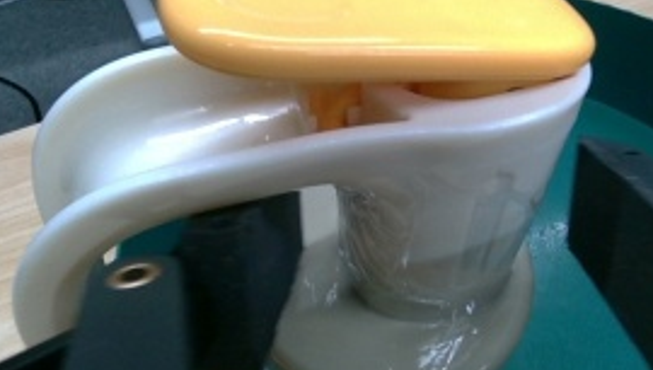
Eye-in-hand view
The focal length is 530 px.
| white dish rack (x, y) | Not in this picture |
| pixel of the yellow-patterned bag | Not in this picture |
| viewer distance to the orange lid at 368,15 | 5.2 cm |
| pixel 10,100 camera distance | 138.5 cm |
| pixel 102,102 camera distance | 7.3 cm |
